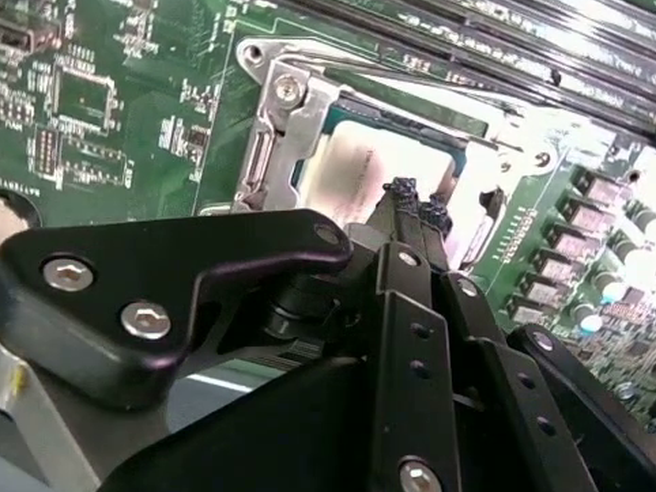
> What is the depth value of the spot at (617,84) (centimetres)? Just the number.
15.4
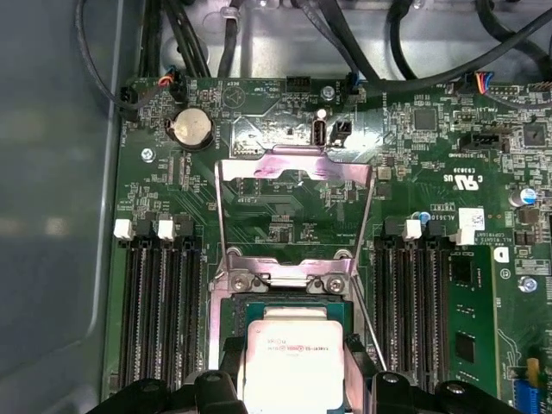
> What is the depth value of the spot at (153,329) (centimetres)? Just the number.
16.7
